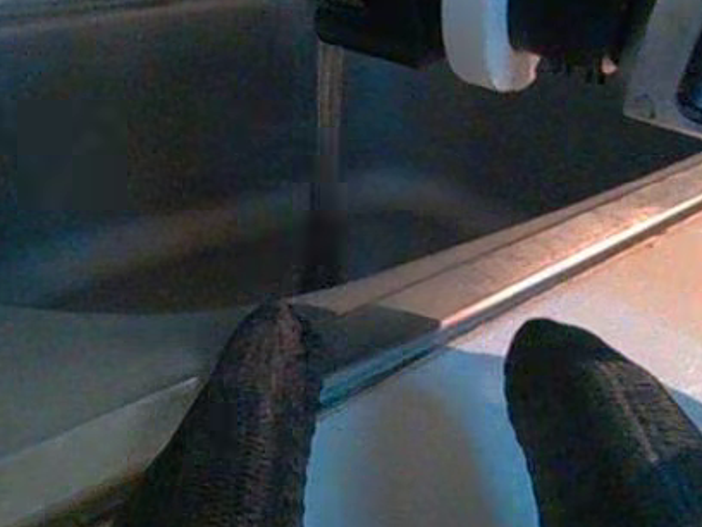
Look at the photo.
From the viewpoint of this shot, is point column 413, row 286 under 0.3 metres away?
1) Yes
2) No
1

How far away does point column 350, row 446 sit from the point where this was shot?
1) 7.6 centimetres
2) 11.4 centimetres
2

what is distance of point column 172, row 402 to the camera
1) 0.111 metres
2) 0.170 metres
1

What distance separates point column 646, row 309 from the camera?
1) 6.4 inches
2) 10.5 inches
1

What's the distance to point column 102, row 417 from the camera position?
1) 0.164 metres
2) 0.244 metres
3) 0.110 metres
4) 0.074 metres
3

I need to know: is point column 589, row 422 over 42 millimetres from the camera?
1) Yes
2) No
1

